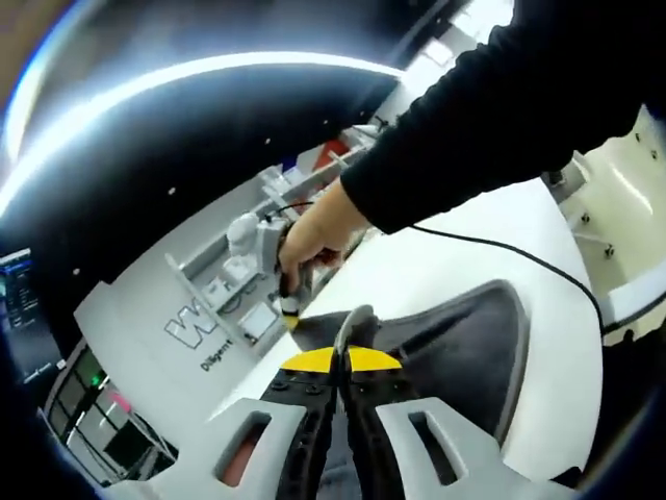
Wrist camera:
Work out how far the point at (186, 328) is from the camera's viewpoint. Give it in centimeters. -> around 206.5 centimeters
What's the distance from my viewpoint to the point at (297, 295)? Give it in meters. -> around 0.288 meters
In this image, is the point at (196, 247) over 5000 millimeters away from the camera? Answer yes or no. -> no
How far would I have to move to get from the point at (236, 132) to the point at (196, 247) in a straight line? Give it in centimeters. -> around 159.7 centimeters
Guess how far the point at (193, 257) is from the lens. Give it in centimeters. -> around 191.9 centimeters
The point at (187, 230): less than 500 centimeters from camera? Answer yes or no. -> yes
